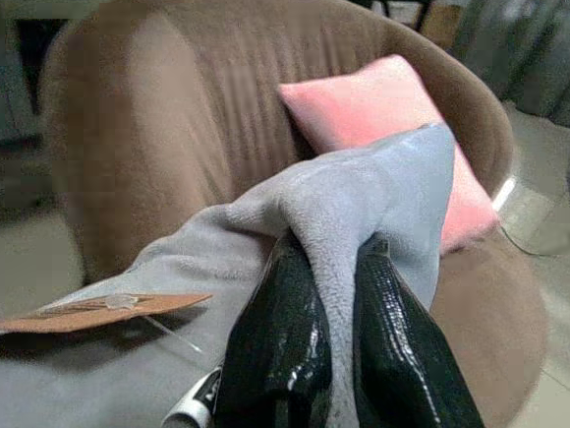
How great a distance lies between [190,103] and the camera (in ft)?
1.743

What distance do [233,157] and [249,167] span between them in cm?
3.7

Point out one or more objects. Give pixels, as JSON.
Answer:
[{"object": "brown tag", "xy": [92, 312]}]

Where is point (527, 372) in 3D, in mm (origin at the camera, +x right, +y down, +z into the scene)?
(339, 222, 554)

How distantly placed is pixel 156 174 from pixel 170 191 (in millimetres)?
20

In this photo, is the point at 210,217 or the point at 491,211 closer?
the point at 210,217

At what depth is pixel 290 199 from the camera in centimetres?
8.4

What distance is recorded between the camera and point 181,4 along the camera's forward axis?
57.1cm

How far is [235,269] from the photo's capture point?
120mm

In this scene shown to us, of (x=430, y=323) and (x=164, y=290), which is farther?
(x=164, y=290)

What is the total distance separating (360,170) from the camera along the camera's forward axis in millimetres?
108

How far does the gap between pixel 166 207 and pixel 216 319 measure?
0.282 m

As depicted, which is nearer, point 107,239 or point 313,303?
point 313,303

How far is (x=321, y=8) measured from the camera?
2.517ft

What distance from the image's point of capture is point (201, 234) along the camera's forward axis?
0.133m

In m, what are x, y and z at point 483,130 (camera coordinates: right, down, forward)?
(0.411, -0.173, 0.817)

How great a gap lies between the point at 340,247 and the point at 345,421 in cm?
2.8

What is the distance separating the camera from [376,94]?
68.0 centimetres
